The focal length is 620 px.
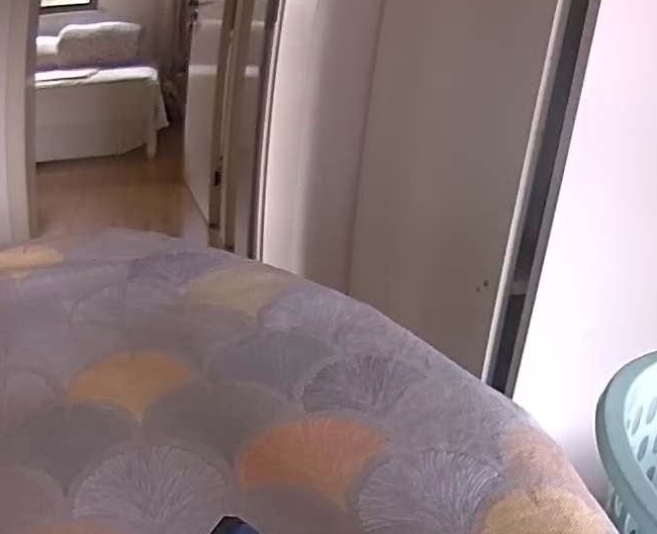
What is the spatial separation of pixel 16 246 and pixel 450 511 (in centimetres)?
32.3

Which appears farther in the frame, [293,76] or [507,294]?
[293,76]

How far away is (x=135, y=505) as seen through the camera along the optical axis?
0.198m

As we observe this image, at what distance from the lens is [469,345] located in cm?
80.6

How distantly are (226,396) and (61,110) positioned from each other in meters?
3.619

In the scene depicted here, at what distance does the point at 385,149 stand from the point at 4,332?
873 mm

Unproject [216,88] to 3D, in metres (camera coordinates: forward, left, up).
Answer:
(2.495, 0.489, 0.735)

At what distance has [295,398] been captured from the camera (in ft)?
0.839

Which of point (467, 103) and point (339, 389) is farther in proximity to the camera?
point (467, 103)

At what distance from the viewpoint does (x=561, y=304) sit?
0.703m

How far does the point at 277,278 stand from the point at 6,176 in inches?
85.39

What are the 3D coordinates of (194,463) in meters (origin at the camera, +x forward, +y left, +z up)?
(0.219, 0.052, -0.070)

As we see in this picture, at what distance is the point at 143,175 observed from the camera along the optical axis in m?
3.376

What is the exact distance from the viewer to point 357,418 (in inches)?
9.65

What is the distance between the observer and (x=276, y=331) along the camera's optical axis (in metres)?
0.303

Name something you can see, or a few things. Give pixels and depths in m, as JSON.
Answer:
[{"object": "cushion", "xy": [95, 473], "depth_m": 0.211}]

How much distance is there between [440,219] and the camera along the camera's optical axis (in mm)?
890

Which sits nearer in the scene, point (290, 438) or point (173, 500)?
point (173, 500)
